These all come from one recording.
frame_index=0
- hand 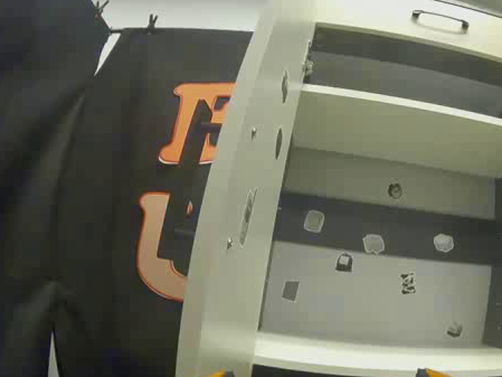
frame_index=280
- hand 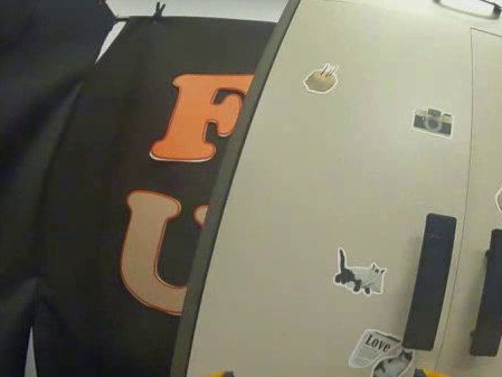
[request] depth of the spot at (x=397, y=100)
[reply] 38.2 centimetres.
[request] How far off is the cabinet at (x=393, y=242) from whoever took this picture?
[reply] 33.2 centimetres.
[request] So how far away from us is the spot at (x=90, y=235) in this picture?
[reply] 87.7 centimetres.
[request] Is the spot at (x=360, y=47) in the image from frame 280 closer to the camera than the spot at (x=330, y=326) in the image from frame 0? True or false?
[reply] True.
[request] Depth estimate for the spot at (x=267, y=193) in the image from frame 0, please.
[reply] 38.0 centimetres.
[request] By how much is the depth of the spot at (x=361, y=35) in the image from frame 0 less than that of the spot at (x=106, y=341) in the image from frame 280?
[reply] 25.5 centimetres.
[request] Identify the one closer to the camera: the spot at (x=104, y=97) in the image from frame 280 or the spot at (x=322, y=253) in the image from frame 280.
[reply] The spot at (x=322, y=253) in the image from frame 280.
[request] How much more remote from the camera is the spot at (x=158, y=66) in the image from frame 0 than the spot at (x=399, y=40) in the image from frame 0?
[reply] 55.0 centimetres.
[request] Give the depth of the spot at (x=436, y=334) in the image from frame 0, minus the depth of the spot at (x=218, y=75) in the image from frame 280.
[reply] -37.3 centimetres.
